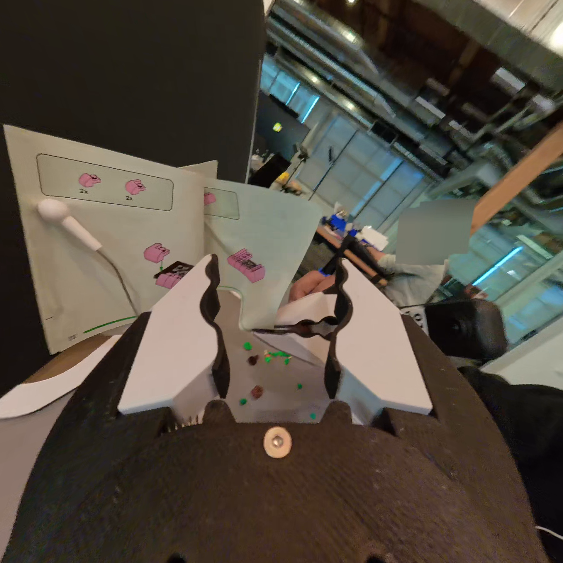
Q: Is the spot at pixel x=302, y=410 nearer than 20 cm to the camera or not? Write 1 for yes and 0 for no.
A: 0
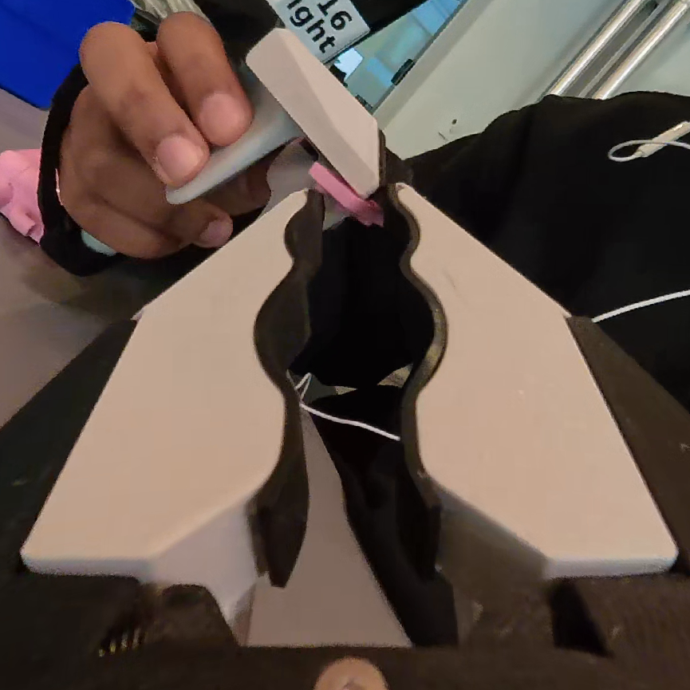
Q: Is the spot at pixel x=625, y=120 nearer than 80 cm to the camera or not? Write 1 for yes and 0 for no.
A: 1
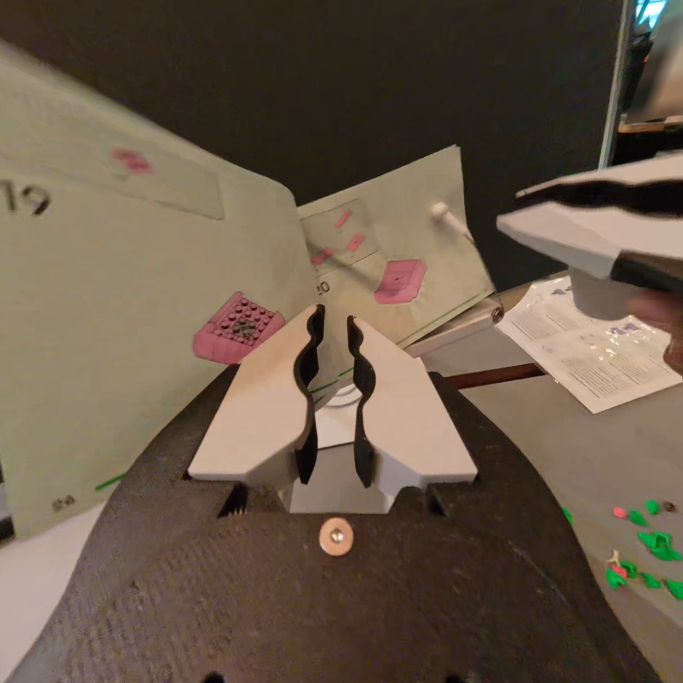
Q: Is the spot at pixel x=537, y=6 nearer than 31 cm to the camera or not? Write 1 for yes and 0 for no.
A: 1
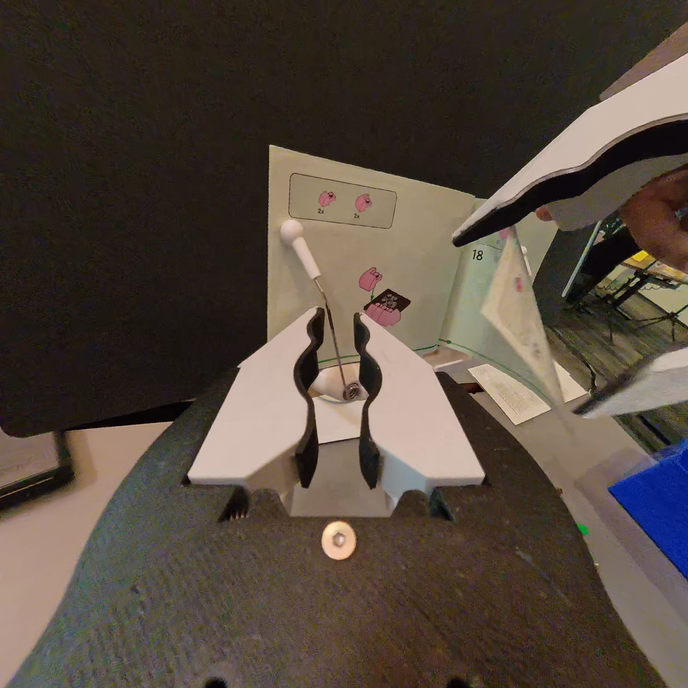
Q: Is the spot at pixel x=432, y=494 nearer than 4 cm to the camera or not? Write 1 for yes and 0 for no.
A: 0
